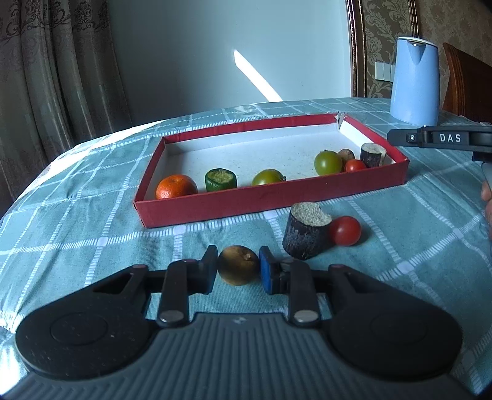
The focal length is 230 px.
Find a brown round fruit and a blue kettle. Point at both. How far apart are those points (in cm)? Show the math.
Brown round fruit: pixel (238, 268), depth ≈ 13.7 cm
Blue kettle: pixel (415, 82), depth ≈ 38.4 cm
Gap across the image ≈ 53.8 cm
Depth gap = 38.4 - 13.7 = 24.7 cm
Distance = √(gap across the image² + depth gap²) = √(53.8² + 24.7²) = 59.2 cm
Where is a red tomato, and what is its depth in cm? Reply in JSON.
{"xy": [345, 230], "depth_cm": 16.9}
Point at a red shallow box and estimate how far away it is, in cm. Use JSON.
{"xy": [271, 202], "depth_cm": 22.0}
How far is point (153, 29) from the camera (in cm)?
90.7
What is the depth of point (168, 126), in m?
0.538
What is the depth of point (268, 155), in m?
0.328
